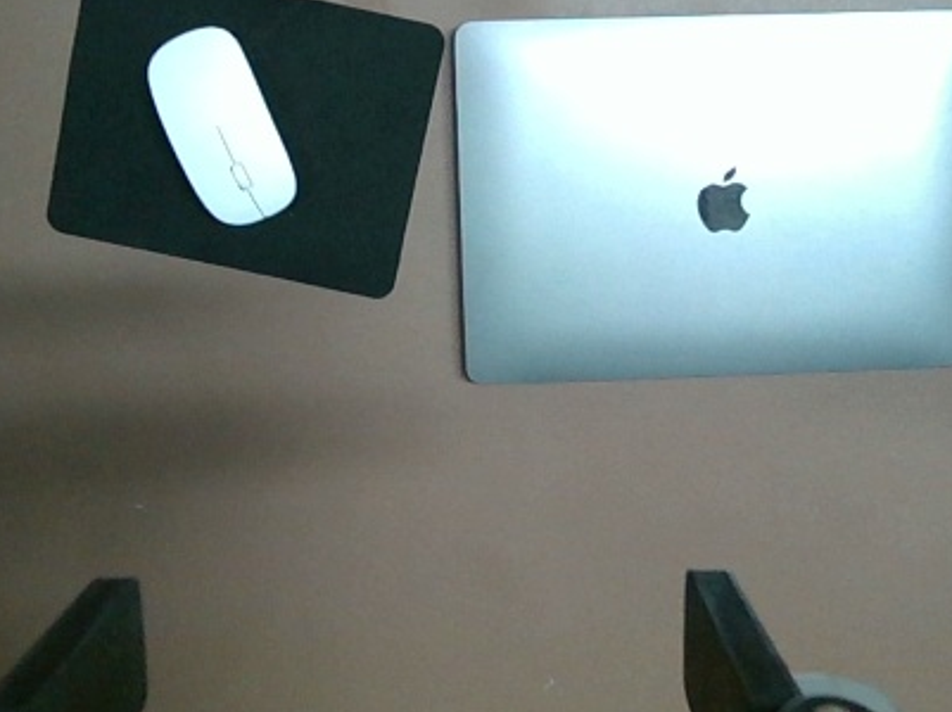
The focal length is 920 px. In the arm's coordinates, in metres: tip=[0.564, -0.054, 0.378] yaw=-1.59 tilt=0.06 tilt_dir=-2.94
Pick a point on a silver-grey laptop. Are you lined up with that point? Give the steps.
Silver-grey laptop: at (703, 195)
Going straight down, the gripper lands at: (452, 260)
Error right in the picture: about 0.147 m
Error up in the picture: about 0.036 m
Picture right, in the arm's axes = (cos(yaw), sin(yaw)) = (cos(-1.59), sin(-1.59)) = (-0.019, -1.000)
Picture up, in the arm's axes = (-sin(yaw), cos(yaw)) = (1.000, -0.019)
Move = error right * picture right + error up * picture up = 0.147 * (-0.019, -1.000) + 0.036 * (1.000, -0.019) = (0.033, -0.148) m
New position = tip + move = (0.564, -0.054) + (0.033, -0.148) = (0.597, -0.202) m
Distance to move = sqrt(0.033^2 + (-0.148)^2) = 0.152 m
Lined up (within 0.02 m)? 0.152 >= 0.02, so no
